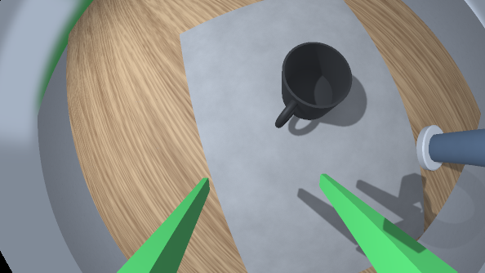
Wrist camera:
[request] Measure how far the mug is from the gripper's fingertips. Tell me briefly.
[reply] The Euclidean distance from the gripper fingertips to the mug is 206 millimetres.
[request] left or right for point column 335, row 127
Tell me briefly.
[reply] With the gripper as reference, point column 335, row 127 sits to the right.
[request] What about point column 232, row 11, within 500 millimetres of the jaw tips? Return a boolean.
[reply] true
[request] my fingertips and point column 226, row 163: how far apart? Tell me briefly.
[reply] The gap between the jaw tips and point column 226, row 163 is about 163 millimetres.
